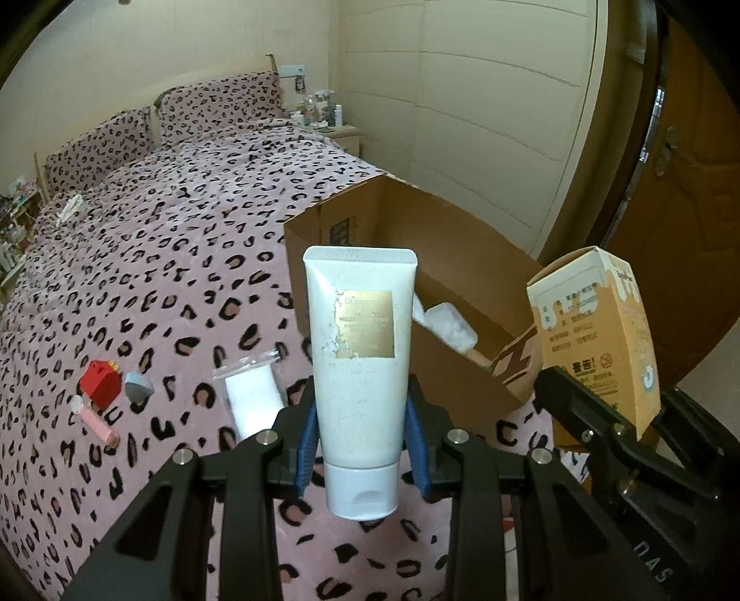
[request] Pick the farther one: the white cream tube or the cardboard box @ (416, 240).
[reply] The cardboard box
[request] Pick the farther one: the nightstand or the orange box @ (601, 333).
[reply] The nightstand
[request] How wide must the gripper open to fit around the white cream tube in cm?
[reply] Approx. 3.3 centimeters
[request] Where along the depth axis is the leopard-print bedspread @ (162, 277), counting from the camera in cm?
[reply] Approx. 41.8 centimeters
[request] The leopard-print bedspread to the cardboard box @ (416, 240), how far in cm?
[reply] Approx. 43.6 centimeters
